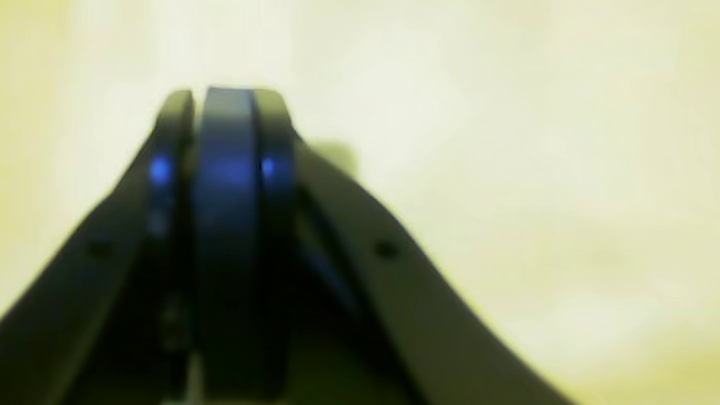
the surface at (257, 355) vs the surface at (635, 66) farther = surface at (635, 66)
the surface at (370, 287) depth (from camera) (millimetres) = 80
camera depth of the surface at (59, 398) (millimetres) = 61
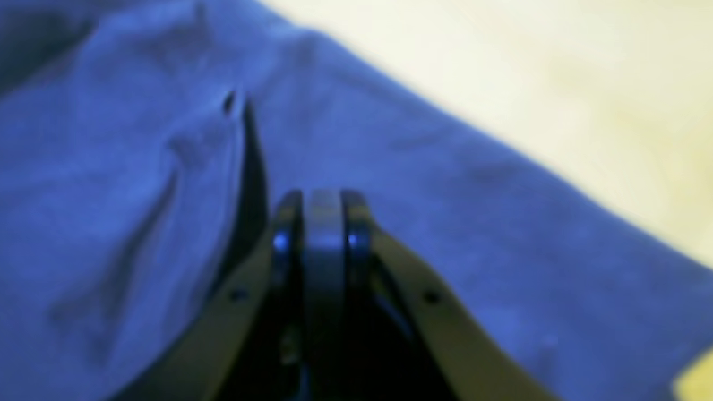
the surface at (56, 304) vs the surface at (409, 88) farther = surface at (409, 88)
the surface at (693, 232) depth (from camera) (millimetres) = 169
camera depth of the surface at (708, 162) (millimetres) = 171
